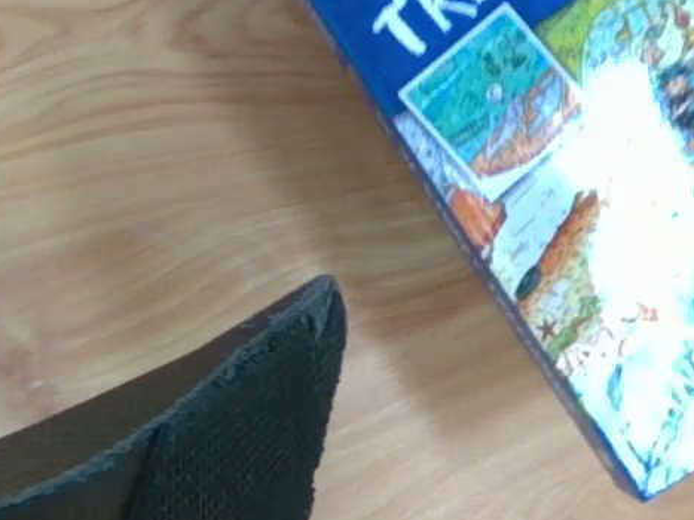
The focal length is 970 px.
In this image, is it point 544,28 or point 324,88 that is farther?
point 324,88

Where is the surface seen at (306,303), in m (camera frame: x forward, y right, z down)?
(0.137, -0.005, 0.006)

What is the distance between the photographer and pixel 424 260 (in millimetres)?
344

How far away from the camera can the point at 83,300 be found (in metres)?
0.32

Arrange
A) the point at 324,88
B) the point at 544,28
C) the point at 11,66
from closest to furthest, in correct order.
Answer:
the point at 544,28 < the point at 11,66 < the point at 324,88

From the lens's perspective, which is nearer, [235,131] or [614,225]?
[614,225]

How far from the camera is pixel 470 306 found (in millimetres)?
347

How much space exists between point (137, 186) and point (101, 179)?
0.40 inches

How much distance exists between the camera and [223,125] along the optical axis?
330 mm

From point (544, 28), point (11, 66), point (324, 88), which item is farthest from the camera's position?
point (324, 88)

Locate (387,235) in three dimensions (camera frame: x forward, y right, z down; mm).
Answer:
(341, 15, -9)

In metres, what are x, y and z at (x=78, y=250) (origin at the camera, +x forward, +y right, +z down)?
(0.319, -0.078, -0.004)

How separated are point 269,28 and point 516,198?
13.6 centimetres

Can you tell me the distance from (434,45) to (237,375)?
13.8 centimetres

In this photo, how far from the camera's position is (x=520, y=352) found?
1.150 feet

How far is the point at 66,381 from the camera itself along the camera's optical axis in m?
0.32

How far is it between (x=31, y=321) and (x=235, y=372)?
0.718ft

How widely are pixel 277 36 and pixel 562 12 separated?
129mm

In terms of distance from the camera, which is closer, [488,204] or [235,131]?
[488,204]

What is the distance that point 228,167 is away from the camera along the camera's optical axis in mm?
330

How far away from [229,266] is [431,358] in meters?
0.07

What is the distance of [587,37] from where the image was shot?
232mm

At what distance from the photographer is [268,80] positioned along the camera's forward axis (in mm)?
334
